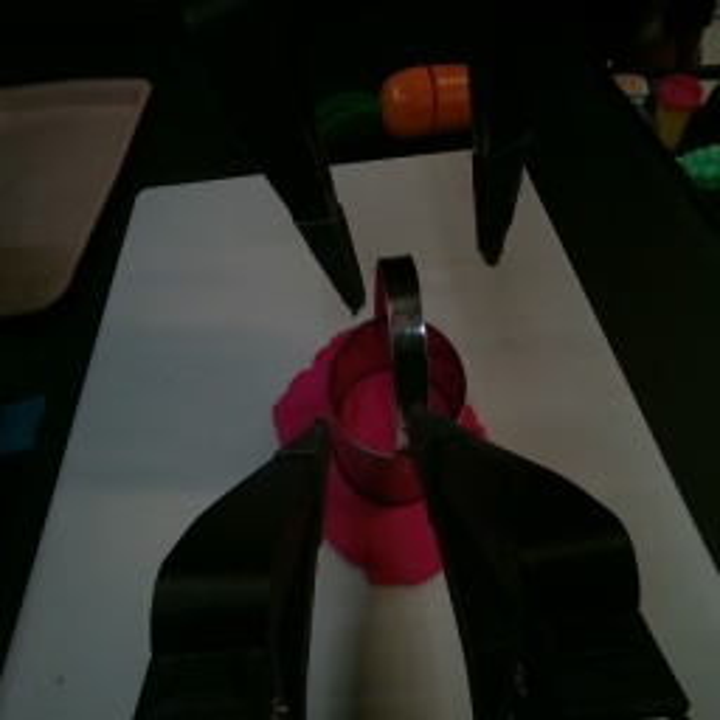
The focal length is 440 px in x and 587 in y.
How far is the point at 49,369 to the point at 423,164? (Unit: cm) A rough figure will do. Between the point at 49,369 and the point at 423,164, the distance is 25 centimeters.
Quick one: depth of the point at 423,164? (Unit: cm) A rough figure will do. The point at 423,164 has a depth from the camera of 32 centimeters.
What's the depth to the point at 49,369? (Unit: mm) The point at 49,369 lies at roughly 235 millimeters from the camera.
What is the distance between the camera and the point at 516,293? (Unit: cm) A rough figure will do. Relative to the camera, the point at 516,293 sits at a depth of 25 centimeters.
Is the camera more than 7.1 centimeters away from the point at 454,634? yep
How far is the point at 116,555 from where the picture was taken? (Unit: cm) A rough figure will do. In this image, the depth of the point at 116,555 is roughly 18 centimeters.
